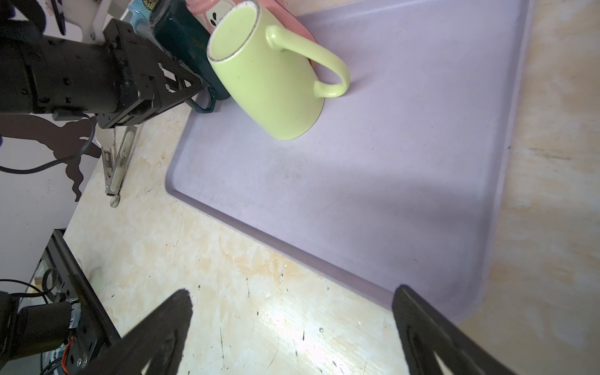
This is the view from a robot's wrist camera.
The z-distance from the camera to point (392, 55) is 21.0 cm.
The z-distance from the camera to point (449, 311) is 13.7 cm.
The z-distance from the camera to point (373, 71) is 21.5 cm.
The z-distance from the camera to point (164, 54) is 23.3 cm.
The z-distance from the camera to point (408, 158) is 17.6 cm.
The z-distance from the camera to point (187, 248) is 28.0 cm.
